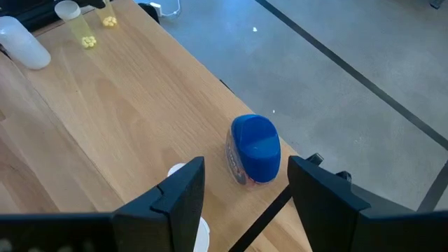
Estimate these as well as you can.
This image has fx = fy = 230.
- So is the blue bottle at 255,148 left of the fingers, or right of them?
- right
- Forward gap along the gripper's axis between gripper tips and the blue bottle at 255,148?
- about 87 millimetres
